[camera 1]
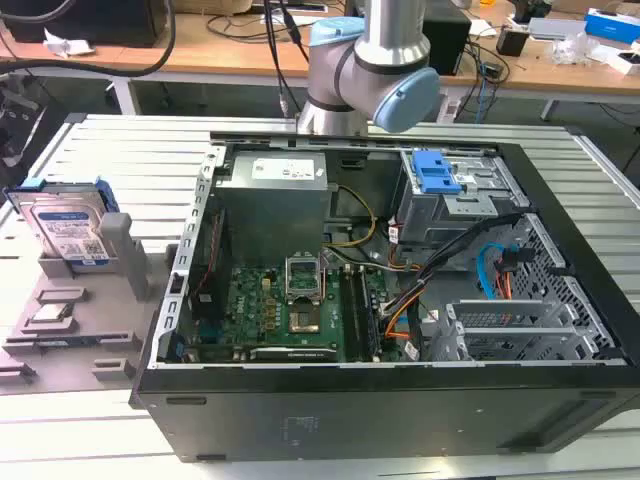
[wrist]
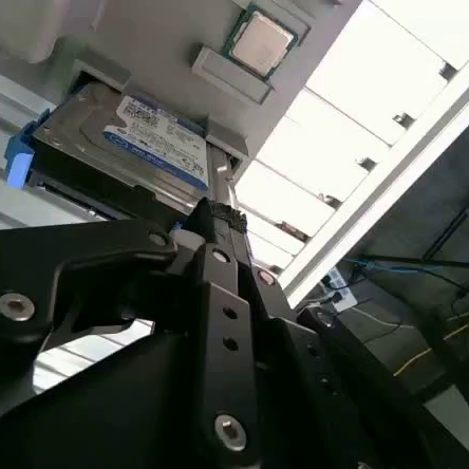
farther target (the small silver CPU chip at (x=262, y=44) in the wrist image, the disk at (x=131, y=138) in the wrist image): small silver CPU chip
